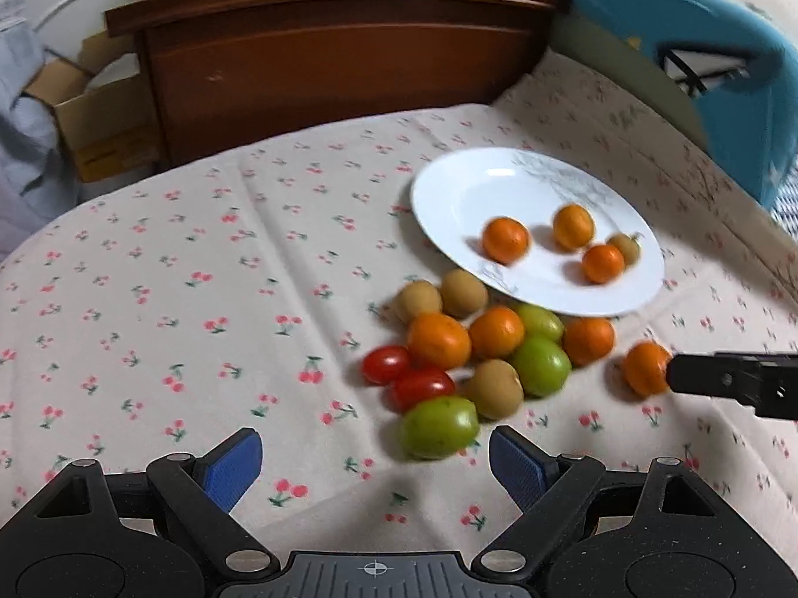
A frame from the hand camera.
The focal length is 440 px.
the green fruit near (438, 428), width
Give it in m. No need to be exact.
0.04 m
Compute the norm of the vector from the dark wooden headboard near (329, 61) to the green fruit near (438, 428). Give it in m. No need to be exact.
0.38 m
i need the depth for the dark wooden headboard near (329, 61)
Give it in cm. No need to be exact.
38 cm
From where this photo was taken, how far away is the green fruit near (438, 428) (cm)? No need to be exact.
19 cm
